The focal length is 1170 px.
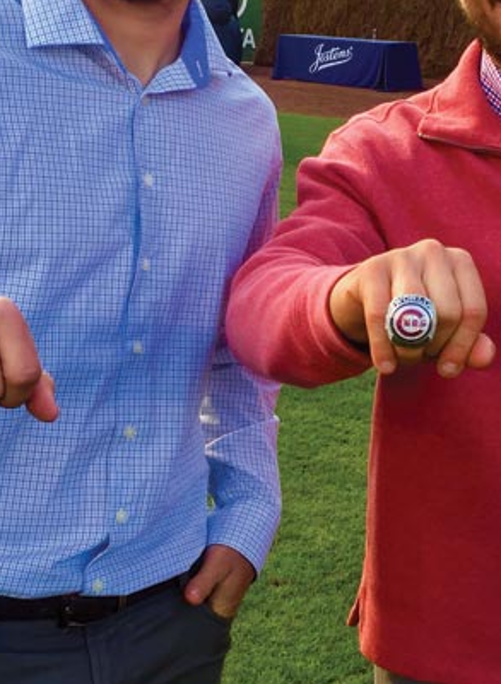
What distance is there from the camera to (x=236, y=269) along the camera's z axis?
1765 mm

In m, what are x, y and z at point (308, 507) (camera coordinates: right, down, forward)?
(0.22, 0.62, 4.40)

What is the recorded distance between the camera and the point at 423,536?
5.56 feet

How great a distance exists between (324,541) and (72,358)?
8.74 feet

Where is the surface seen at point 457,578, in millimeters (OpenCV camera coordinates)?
(300, 343, 1683)

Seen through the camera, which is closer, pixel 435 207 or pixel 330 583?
pixel 435 207

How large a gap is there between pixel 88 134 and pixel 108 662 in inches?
28.7

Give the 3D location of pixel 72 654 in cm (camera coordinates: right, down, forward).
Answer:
(-24, 42, 159)

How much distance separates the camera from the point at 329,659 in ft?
11.0

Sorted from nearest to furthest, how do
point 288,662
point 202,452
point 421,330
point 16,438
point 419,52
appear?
point 421,330
point 16,438
point 202,452
point 288,662
point 419,52

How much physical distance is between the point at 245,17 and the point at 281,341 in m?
23.1

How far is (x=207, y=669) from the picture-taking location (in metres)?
1.78

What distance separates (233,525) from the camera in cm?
186

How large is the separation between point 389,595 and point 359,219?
0.56 metres

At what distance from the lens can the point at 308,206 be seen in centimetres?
163

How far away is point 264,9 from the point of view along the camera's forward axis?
2321 cm

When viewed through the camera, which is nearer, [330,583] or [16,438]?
[16,438]

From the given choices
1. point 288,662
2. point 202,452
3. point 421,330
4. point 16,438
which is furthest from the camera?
point 288,662

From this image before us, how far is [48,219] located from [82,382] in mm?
223

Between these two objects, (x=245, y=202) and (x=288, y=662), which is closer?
(x=245, y=202)

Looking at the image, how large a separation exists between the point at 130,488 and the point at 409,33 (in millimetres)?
20276

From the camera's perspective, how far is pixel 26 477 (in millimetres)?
1545

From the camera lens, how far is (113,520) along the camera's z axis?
161 centimetres
